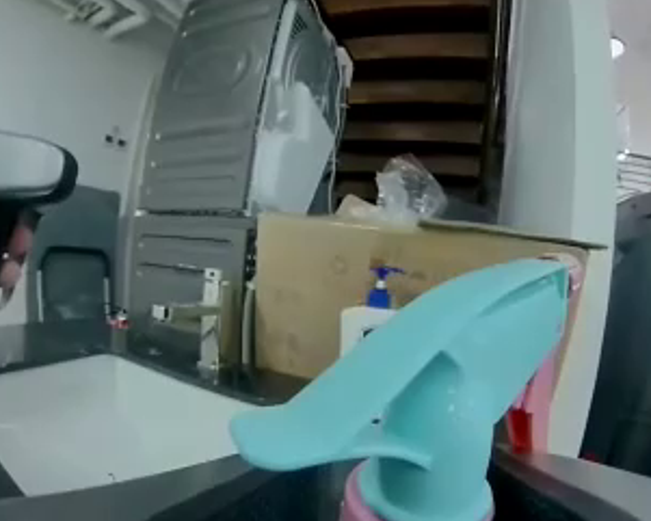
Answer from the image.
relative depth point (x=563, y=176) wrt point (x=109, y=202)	-1575 mm
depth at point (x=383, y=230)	444 mm
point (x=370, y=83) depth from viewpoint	1881 mm
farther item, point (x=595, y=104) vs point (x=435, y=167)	Point (x=435, y=167)
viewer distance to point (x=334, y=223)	485 mm
